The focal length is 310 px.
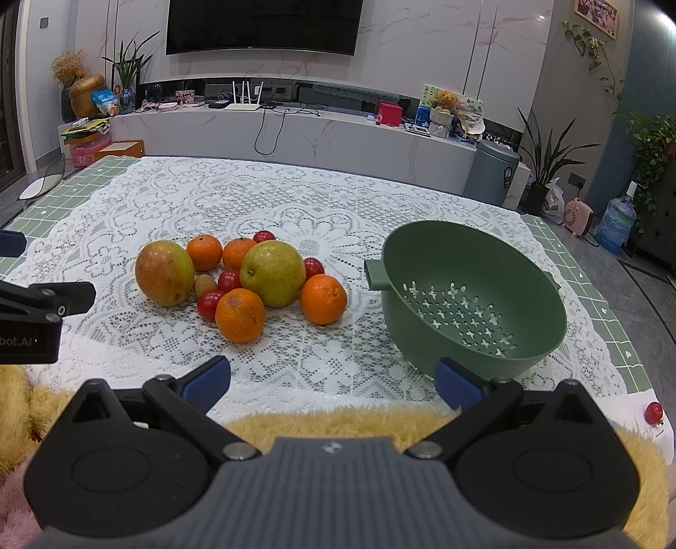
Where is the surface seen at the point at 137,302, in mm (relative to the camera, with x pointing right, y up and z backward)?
(-212, -20, -295)

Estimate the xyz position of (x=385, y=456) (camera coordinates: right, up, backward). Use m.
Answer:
(0.010, -0.033, -0.054)

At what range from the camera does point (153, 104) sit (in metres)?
1.64

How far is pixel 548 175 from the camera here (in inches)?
65.19

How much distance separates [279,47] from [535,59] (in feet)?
5.34

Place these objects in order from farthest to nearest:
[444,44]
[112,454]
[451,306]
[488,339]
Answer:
[444,44], [451,306], [488,339], [112,454]

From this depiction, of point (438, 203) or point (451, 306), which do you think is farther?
point (438, 203)

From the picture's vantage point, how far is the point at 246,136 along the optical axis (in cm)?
165.9

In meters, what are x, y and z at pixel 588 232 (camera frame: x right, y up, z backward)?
(1.978, 0.400, -1.844)

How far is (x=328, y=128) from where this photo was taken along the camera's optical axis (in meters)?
1.61

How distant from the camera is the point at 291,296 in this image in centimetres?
30.3

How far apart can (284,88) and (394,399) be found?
1.98 meters

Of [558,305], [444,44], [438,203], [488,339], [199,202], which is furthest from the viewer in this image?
[444,44]

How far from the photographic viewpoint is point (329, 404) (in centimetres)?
24.6

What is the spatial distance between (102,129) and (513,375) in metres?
2.44

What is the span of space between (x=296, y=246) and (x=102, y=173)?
1.757 feet

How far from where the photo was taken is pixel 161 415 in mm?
69

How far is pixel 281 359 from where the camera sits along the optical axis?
0.27m

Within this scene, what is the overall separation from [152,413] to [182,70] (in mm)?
2333

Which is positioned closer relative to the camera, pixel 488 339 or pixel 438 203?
pixel 488 339

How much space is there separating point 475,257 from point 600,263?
1.96m

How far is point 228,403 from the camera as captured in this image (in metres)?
0.23

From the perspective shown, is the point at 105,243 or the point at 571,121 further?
the point at 571,121
